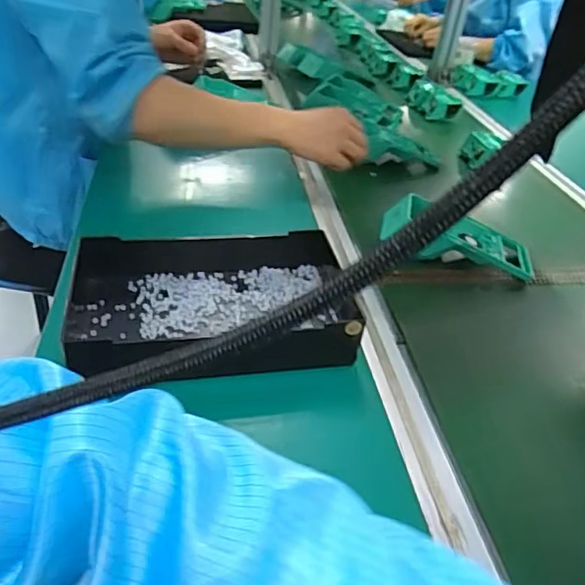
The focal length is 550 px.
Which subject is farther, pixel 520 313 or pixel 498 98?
pixel 498 98

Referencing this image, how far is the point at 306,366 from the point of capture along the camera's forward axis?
1.668 feet

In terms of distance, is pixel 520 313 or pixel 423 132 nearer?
pixel 520 313

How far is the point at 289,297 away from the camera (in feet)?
1.90

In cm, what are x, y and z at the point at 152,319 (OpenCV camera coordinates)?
(-13.6, 2.6, 53.0)

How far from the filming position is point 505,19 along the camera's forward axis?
1598 millimetres

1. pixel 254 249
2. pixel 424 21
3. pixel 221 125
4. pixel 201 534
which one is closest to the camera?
pixel 201 534

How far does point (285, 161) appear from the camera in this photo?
2.661 feet

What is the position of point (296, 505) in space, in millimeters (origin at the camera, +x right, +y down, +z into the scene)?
(2, 98, 251)

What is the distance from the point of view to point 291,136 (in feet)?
2.56

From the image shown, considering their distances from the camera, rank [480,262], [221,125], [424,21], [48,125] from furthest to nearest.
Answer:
[424,21]
[48,125]
[221,125]
[480,262]

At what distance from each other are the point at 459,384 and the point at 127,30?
1.924ft

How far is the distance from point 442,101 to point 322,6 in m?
1.18

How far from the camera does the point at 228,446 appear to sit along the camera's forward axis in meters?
0.28

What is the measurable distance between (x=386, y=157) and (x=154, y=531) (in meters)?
0.82

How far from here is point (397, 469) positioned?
0.44m

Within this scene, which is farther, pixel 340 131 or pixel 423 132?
pixel 423 132

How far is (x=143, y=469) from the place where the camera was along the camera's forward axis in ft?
0.83

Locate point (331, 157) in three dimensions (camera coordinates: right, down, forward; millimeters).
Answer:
(57, -198, 802)

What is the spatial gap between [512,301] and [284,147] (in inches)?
14.97

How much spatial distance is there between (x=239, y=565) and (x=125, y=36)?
66.5 cm

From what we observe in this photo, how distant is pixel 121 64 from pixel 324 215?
0.33 metres

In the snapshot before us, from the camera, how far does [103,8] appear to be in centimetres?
69.0
